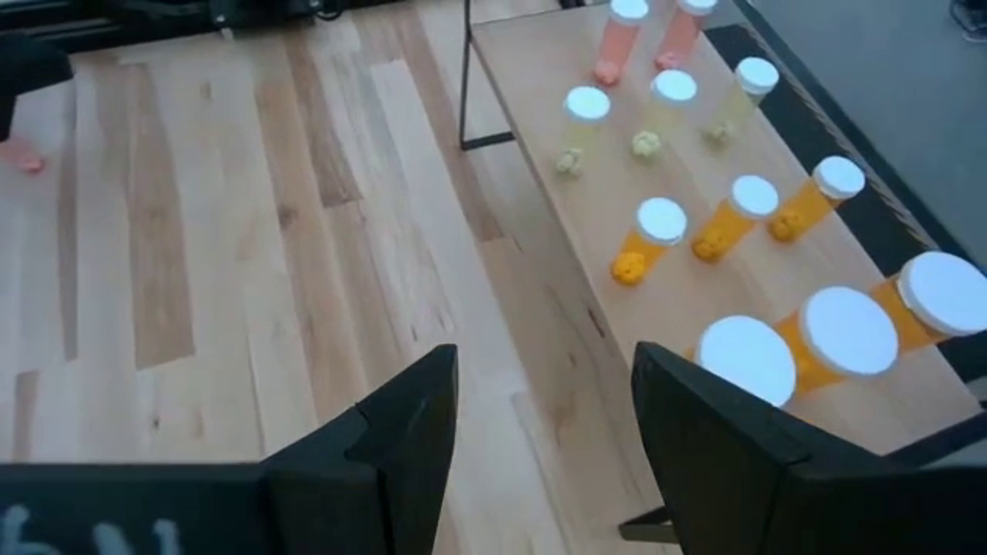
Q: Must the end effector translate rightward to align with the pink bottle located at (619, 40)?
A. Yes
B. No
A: A
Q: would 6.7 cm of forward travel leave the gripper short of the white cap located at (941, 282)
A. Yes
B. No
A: A
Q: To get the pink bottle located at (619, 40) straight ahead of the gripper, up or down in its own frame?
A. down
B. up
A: B
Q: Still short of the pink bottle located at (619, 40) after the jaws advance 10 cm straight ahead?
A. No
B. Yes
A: B
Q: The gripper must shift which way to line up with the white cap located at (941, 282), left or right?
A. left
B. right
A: B
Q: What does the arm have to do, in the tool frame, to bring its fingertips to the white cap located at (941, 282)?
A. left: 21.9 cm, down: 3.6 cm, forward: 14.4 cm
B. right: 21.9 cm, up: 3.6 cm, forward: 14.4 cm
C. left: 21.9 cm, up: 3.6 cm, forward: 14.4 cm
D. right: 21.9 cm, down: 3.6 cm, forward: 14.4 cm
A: D
